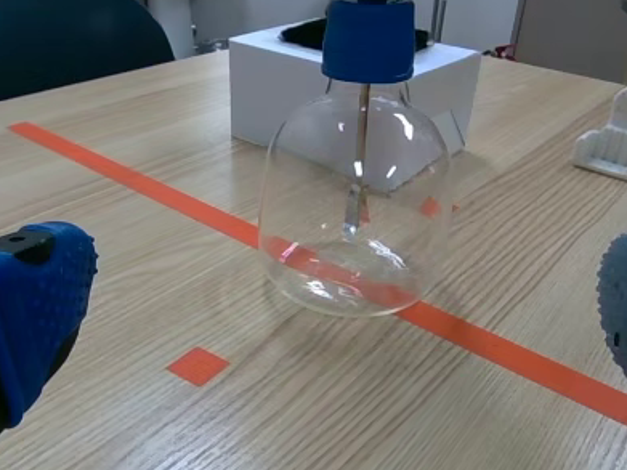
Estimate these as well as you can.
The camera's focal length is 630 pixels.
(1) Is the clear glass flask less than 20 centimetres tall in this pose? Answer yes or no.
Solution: Yes
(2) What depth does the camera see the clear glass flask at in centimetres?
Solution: 26.5
